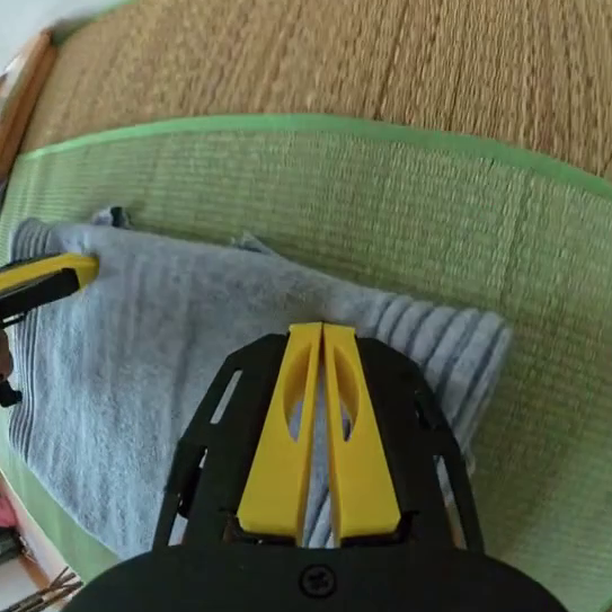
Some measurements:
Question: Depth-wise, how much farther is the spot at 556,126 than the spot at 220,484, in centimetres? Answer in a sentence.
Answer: The spot at 556,126 is farther from the camera than the spot at 220,484 by 6.7 cm.

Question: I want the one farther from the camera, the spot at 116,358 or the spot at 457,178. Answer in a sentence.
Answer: As for the spot at 116,358 and the spot at 457,178, the farther away is the spot at 116,358.

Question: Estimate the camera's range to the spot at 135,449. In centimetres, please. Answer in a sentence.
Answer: The z-distance from the camera to the spot at 135,449 is 20.9 cm.

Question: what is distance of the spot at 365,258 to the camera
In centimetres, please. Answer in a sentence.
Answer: The photo places the spot at 365,258 at a depth of 17.0 cm.

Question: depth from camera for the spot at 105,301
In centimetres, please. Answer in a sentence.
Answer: The distance between the lens and the spot at 105,301 is 22.1 cm.

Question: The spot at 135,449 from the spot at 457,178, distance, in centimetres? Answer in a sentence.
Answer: Between the spot at 135,449 and the spot at 457,178, the distance is 28.3 cm.

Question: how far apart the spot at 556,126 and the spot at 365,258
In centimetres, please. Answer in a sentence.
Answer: The spot at 556,126 and the spot at 365,258 sit about 13.9 cm from each other.

